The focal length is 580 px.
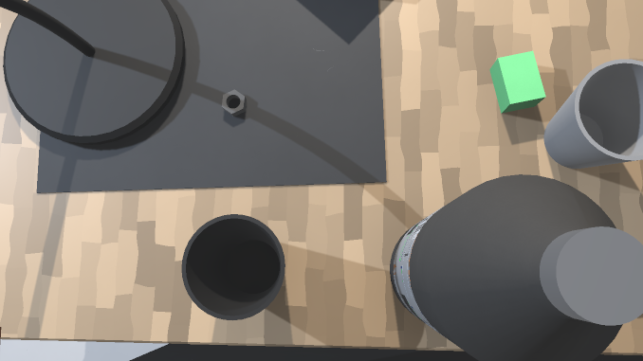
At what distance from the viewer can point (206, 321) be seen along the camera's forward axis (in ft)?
1.615

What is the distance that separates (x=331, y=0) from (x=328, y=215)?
0.196 metres

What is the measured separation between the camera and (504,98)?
0.491 metres

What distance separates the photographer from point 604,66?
41.0cm

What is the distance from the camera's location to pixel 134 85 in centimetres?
50.5

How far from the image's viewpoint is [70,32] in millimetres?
464

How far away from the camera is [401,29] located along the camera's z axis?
523mm

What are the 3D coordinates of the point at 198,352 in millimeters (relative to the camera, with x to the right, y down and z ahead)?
(-219, 307, 1043)

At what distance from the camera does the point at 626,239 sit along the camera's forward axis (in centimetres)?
18.4

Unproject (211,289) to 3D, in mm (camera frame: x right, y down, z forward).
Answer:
(-83, 82, 439)

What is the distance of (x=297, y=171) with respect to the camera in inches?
19.93

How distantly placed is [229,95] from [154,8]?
0.106 meters

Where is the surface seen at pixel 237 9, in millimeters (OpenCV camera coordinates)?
(-77, -158, 531)

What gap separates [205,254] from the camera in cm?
44.0

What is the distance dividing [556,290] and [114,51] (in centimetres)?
44.0

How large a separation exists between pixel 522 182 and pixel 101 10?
0.415 metres

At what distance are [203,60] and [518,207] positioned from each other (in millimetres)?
364
